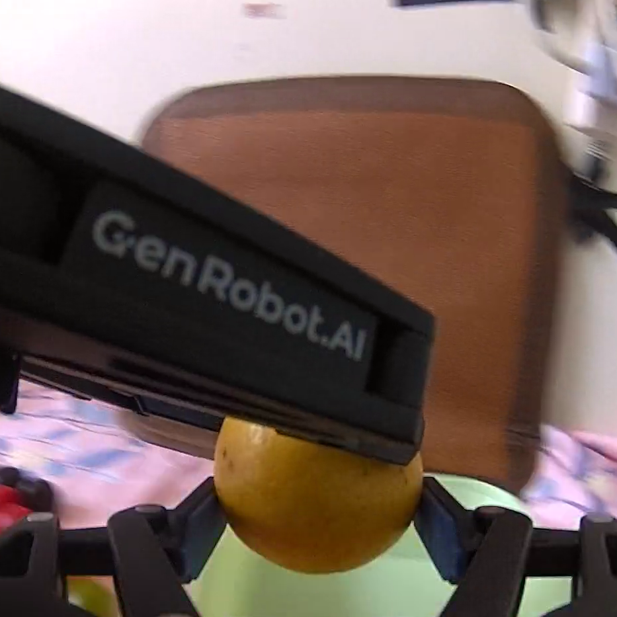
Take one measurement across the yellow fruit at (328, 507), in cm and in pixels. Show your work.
Physical span ≈ 4.9 cm
Edges: (215, 485), (409, 523)
Span in the image = √((409 - 215)² + (523 - 485)²) = 198 px
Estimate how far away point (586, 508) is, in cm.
33.4
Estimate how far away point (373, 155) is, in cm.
37.6
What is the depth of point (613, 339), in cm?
39.0
